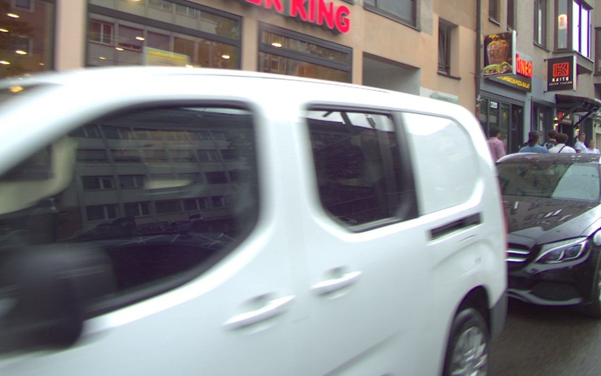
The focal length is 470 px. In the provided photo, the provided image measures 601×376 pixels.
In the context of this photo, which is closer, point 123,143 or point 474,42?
point 123,143

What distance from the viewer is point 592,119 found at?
19.4m

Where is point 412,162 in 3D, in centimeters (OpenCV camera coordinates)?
(54, -12, 235)

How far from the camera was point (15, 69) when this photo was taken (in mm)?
1518

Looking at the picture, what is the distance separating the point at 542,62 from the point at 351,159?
591 inches

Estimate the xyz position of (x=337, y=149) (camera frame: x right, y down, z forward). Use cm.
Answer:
(14, -15, 188)

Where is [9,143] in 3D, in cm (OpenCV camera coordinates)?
(-66, -10, 99)

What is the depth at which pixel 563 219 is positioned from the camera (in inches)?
186

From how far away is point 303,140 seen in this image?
1748 millimetres

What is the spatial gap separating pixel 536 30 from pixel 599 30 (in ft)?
23.1

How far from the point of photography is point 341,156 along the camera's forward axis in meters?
2.23

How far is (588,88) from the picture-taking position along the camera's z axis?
18.5 metres

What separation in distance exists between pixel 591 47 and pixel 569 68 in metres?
5.70

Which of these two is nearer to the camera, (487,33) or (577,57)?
(487,33)

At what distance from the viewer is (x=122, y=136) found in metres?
1.17

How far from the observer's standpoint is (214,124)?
1427mm

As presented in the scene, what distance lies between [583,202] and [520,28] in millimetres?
10183

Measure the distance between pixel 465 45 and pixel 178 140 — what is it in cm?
1111

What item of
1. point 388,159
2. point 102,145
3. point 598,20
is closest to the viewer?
point 102,145

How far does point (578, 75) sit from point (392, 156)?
1514 centimetres

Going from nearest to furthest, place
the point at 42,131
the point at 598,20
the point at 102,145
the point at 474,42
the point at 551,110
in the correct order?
the point at 42,131, the point at 102,145, the point at 474,42, the point at 551,110, the point at 598,20

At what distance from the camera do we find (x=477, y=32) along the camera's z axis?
1154 cm

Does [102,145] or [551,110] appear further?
[551,110]
